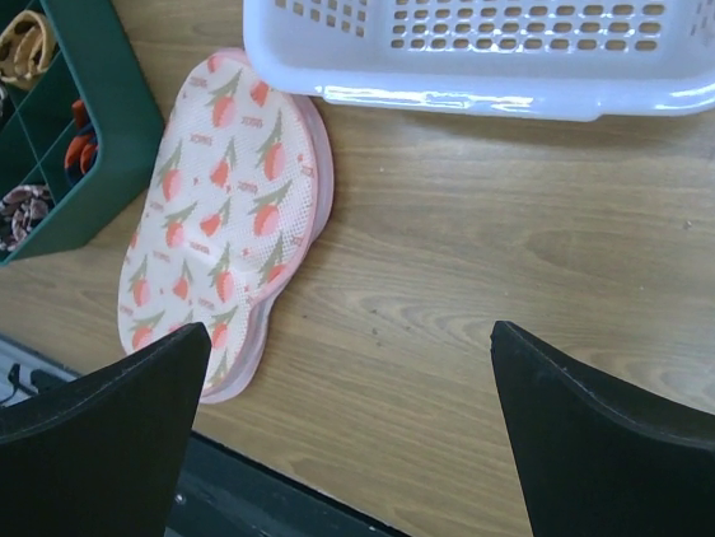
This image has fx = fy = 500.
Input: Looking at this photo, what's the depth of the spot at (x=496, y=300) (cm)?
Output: around 34.8 centimetres
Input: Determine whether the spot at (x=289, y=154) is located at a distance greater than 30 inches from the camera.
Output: no
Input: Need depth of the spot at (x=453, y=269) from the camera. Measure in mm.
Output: around 361 millimetres
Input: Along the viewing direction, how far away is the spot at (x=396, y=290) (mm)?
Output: around 387 millimetres
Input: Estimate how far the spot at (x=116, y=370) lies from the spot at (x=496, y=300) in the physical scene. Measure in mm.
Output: around 285 millimetres
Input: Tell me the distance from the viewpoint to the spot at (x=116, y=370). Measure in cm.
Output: around 10.5 centimetres
